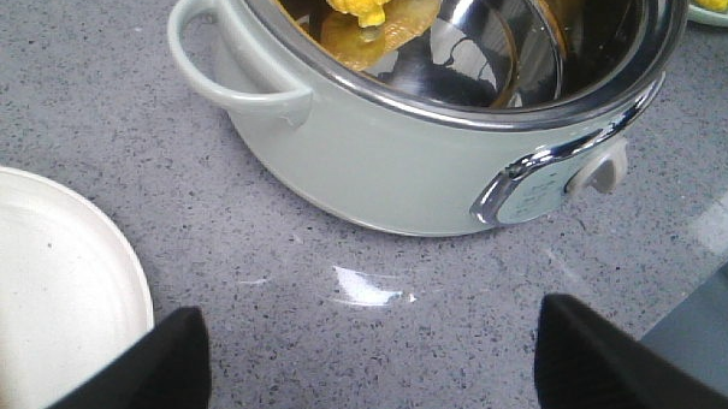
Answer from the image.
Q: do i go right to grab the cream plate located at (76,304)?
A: Nope
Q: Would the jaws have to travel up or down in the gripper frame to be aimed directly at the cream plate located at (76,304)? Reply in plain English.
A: Move down.
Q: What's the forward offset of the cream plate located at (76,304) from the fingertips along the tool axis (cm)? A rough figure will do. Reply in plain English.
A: I'd say 16 cm.
